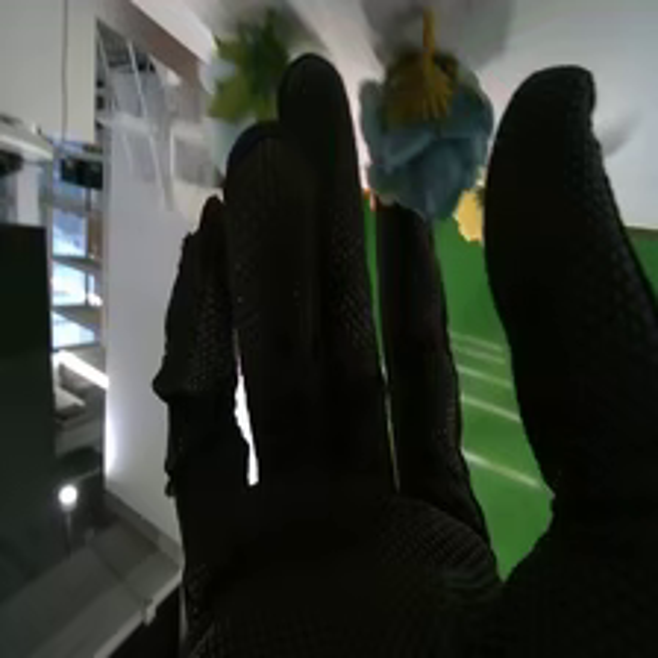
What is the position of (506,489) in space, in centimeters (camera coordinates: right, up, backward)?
(61.3, -32.1, -115.9)

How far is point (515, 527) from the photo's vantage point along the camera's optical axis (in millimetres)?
1152

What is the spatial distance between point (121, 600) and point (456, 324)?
2821 millimetres

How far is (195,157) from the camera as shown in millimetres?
2626

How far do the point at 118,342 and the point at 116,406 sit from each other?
34.4 cm

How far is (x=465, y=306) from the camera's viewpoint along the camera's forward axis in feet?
3.883

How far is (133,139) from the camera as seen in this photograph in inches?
110.47

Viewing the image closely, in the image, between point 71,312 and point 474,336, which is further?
point 71,312

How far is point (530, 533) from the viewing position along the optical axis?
1138 mm

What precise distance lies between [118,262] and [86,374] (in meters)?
1.760

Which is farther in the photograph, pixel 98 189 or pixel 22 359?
pixel 98 189

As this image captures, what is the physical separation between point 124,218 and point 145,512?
1475 millimetres

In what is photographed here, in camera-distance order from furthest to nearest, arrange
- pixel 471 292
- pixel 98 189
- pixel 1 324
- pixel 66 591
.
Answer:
1. pixel 98 189
2. pixel 66 591
3. pixel 471 292
4. pixel 1 324

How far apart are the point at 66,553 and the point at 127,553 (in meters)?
0.494

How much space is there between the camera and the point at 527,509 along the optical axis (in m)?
1.138

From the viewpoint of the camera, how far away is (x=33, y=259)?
700mm

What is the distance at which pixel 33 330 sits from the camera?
705 millimetres

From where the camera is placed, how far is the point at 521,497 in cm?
114.3

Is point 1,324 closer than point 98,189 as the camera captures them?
Yes

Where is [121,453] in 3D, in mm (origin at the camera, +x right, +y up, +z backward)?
(-1924, -656, -3014)

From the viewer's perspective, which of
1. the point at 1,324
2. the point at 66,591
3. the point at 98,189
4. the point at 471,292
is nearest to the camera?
the point at 1,324

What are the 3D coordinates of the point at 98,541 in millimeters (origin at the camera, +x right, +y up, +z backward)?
(-2125, -1102, -2988)

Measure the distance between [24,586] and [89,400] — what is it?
5.620 feet
